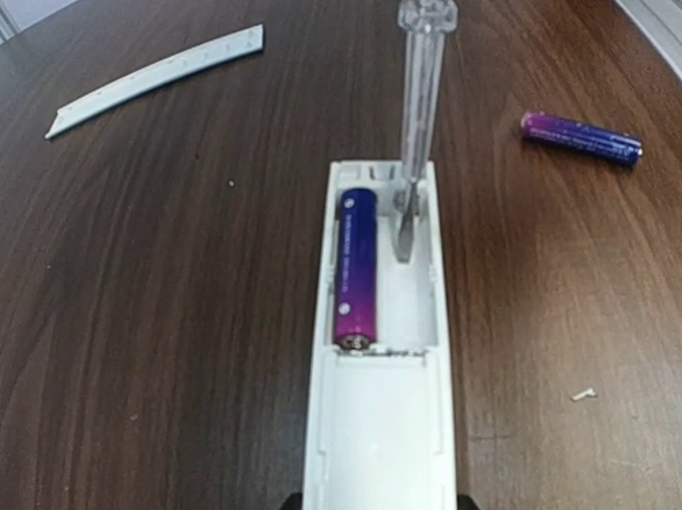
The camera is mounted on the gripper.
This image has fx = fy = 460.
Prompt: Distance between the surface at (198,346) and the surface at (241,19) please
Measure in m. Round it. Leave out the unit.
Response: 0.23

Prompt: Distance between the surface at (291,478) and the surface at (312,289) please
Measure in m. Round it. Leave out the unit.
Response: 0.06

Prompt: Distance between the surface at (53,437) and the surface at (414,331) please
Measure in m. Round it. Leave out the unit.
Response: 0.13

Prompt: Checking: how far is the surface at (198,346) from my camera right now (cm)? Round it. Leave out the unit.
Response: 14

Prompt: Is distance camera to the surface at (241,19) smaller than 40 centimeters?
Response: yes

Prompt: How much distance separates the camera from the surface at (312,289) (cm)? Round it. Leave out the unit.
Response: 14

